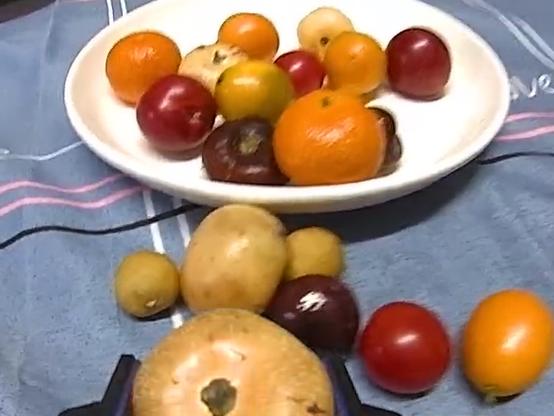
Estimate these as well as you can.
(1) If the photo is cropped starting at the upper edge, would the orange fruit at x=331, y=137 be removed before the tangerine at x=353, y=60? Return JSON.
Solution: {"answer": "no"}
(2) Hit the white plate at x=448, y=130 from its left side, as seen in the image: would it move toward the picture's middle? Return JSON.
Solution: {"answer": "no"}
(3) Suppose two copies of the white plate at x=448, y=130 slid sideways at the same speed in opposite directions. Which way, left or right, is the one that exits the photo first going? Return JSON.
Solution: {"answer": "right"}
